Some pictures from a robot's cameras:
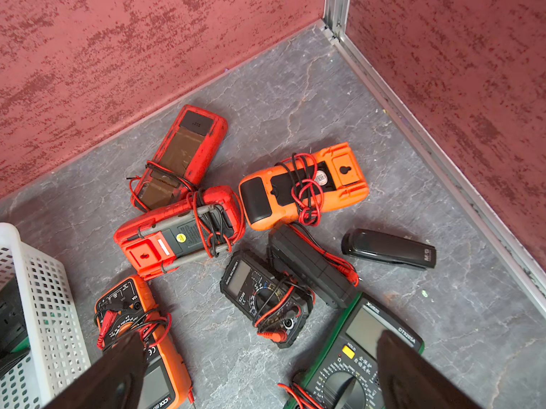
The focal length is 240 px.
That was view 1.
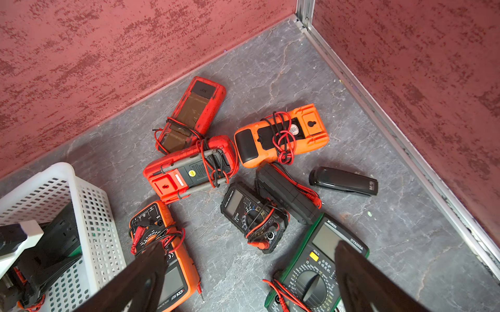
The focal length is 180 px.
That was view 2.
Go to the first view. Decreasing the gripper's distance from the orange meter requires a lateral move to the left.
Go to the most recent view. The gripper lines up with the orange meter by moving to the left.
